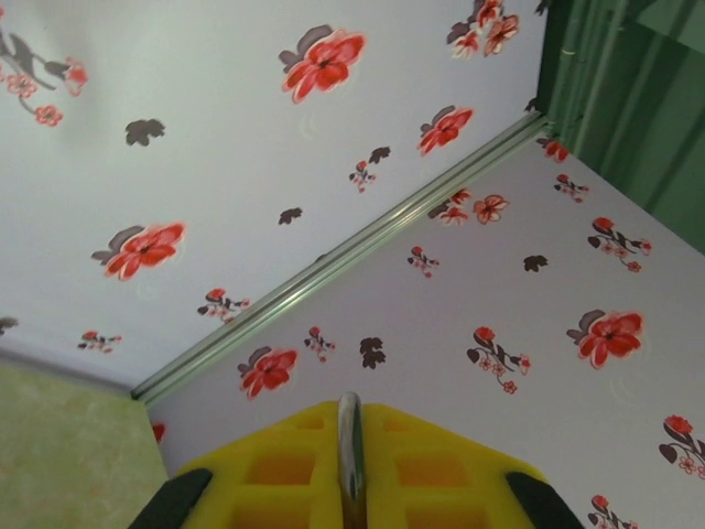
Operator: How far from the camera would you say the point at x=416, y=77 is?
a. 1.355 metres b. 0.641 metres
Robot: b. 0.641 metres
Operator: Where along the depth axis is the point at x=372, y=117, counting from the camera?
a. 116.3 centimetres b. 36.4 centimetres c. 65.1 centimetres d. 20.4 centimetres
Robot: c. 65.1 centimetres
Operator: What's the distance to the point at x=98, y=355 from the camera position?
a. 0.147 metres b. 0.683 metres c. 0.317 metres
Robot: b. 0.683 metres
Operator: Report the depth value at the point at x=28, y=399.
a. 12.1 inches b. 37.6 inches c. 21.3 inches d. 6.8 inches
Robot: c. 21.3 inches
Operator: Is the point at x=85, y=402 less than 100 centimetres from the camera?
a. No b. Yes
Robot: b. Yes
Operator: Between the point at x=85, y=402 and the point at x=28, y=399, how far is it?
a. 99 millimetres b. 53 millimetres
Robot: a. 99 millimetres
